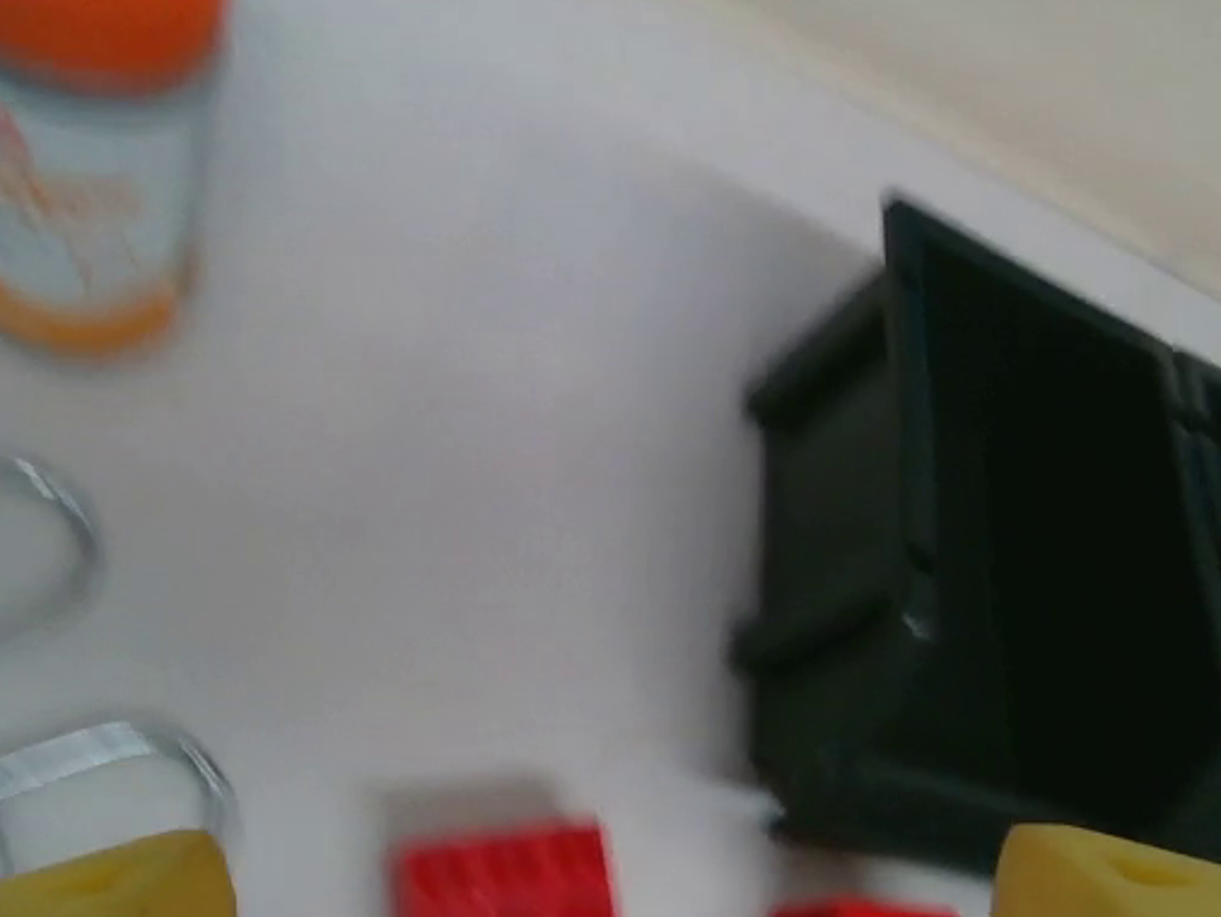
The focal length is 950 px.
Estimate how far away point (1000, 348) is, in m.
0.319
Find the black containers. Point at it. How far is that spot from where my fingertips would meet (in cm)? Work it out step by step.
Where the fingertips would meet: pixel (610, 877), depth ≈ 9.4 cm
Black containers: pixel (1029, 599), depth ≈ 32.1 cm
Forward = object depth - fingertip depth = 32.1 - 9.4 = 22.7 cm
Right of the fingertips ≈ 14.6 cm
Down from the fingertips ≈ -0.9 cm
Straight-line distance = √(forward² + right² + down²) = √(22.7² + 14.6² + (-0.9)²) = 27.0 cm
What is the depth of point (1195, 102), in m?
0.462
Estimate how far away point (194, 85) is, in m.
0.176
